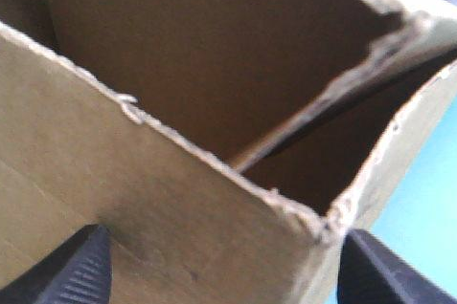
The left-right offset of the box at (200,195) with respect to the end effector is 0.6 centimeters to the left.
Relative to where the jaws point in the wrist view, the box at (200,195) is 2.4 centimeters up.
